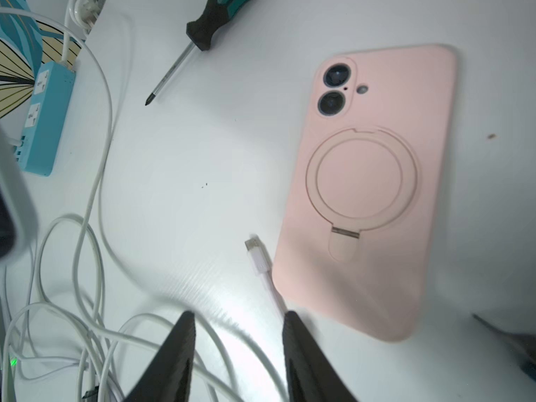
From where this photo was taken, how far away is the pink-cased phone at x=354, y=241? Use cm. 13.4
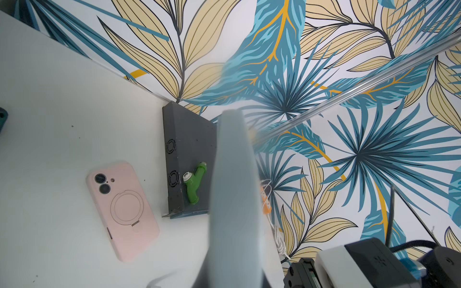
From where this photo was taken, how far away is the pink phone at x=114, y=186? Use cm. 28.4
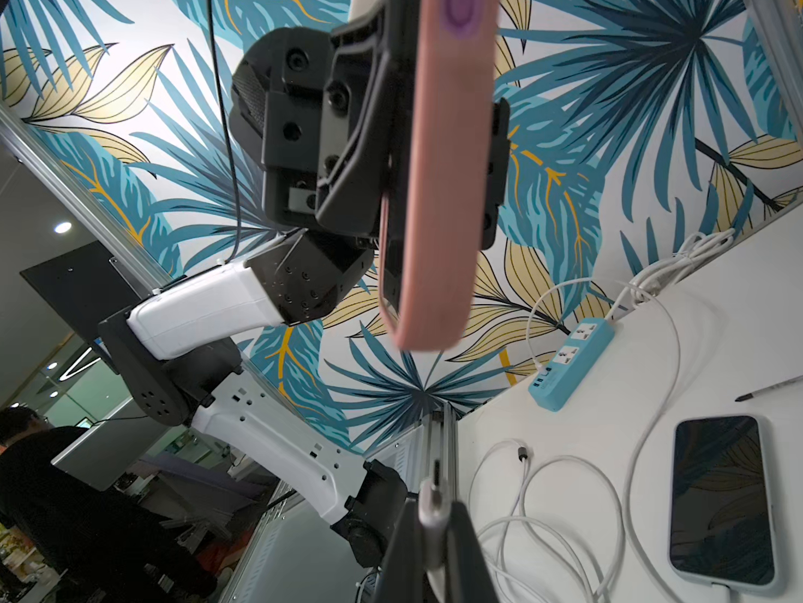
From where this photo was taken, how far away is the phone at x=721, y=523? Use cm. 30.7
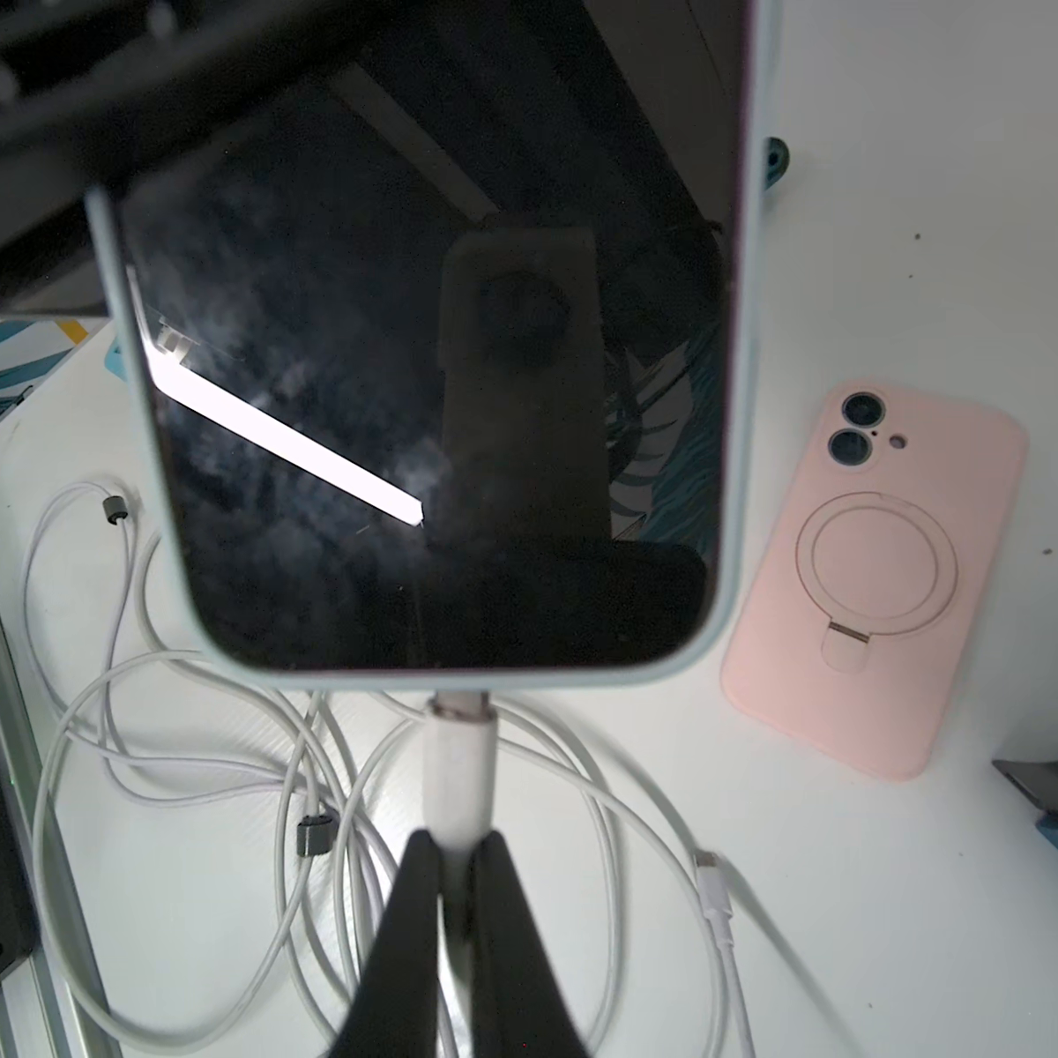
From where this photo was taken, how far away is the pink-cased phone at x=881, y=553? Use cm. 25.0
